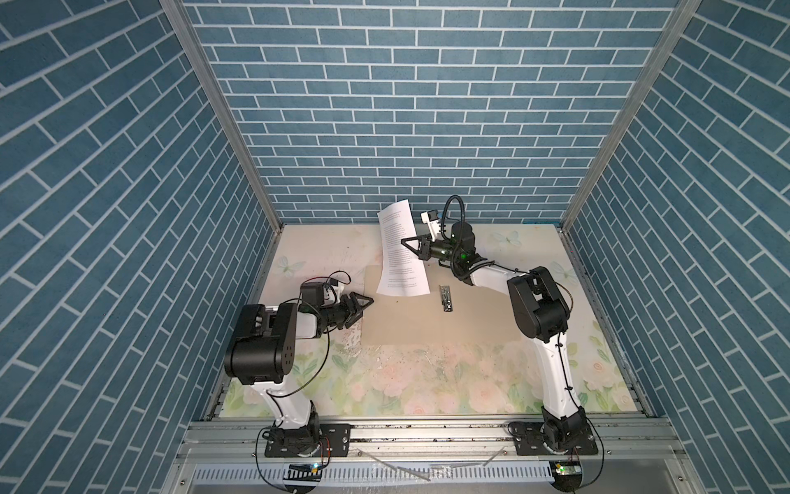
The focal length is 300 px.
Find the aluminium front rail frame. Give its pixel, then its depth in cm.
(384, 456), 74.0 cm
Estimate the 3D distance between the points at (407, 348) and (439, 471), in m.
0.309
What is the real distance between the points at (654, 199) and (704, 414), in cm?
53.1
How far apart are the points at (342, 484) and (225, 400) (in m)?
0.385
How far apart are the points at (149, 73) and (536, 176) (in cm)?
112.9
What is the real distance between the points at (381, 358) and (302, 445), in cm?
28.5
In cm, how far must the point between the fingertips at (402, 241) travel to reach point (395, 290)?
17.8
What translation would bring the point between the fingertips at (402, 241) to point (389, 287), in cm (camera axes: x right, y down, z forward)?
-4.9, 15.5, 9.7
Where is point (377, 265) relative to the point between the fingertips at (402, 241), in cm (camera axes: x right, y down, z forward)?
-9.5, 8.5, 16.4
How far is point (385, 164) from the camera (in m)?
1.063
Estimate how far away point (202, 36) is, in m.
0.772
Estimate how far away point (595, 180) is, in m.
1.088
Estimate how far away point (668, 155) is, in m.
0.786
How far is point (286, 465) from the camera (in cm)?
72.4
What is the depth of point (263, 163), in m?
1.064
